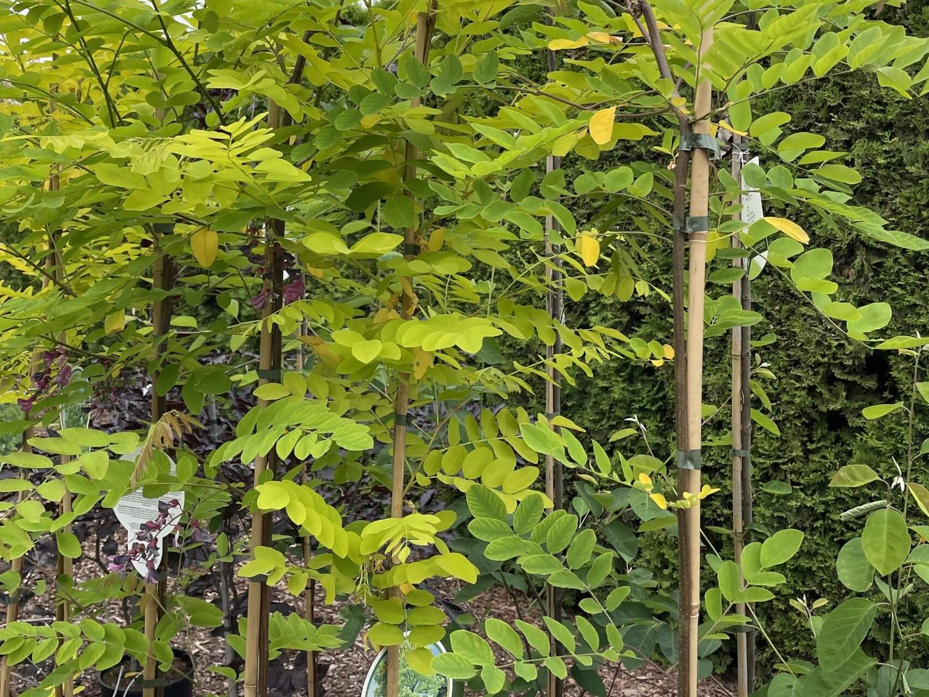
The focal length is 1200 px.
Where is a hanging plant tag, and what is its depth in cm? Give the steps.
Pixel: (147, 525)
Opposite edges: (143, 577), (163, 454)
Apparent span = √((163 − 143)² + (577 − 454)²) = 125 px
Real span ≈ 18.9 cm
Distance from the camera = focal length × real span ÷ apparent span = 1200 × 18.9 ÷ 125 = 181.4 cm
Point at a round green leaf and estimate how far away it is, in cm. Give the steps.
Pixel: (885, 540)
Opposite edges: (885, 508), (885, 575)
Apparent span = 575 − 508 = 67 px
Real span ≈ 7.9 cm
Distance from the camera = focal length × real span ÷ apparent span = 1200 × 7.9 ÷ 67 = 141.5 cm
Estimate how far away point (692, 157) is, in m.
1.524
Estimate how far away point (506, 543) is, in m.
1.522
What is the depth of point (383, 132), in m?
1.697
